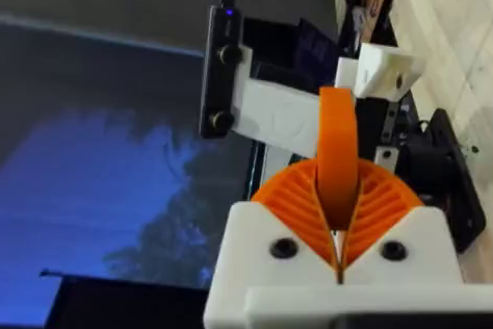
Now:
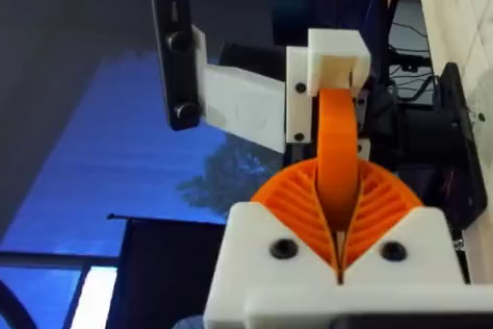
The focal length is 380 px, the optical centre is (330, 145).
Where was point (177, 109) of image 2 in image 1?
[212, 117]
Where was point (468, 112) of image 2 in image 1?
[460, 148]
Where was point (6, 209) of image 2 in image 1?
out of view
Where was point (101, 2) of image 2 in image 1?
[60, 55]
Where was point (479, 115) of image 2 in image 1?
[473, 147]
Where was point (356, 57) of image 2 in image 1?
[413, 58]
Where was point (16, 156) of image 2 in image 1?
out of view
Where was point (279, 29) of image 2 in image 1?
hidden
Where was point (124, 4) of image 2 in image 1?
[84, 59]
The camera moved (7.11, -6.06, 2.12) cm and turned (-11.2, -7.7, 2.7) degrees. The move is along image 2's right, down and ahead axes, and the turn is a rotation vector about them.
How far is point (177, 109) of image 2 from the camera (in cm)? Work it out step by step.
In image 1: (212, 117)
Lens distortion: small
Corrected for the turn = (212, 117) rotated by (11.2, 7.7, -2.7) degrees = (260, 47)
Disparity in x = 260 − 177 = 83 px
Pixels from centre = 260 − 330 = -70 px
Depth = (focal length × move right − pixels from centre × move ahead) / disparity = (380 × 7.11 − (-70) × 2.12) / 83 = (2701.8 − (-148.4)) / 83 = 2850.2 / 83 = 34.3 cm
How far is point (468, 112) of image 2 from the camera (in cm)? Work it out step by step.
In image 1: (460, 148)
Lens distortion: small
Corrected for the turn = (460, 148) rotated by (11.2, 7.7, -2.7) degrees = (522, 63)
Disparity in x = 522 − 468 = 54 px
Pixels from centre = 522 − 330 = 192 px
Depth = (focal length × move right − pixels from centre × move ahead) / disparity = (380 × 7.11 − 192 × 2.12) / 54 = (2701.8 − 407.04) / 54 = 2294.76 / 54 = 42.5 cm
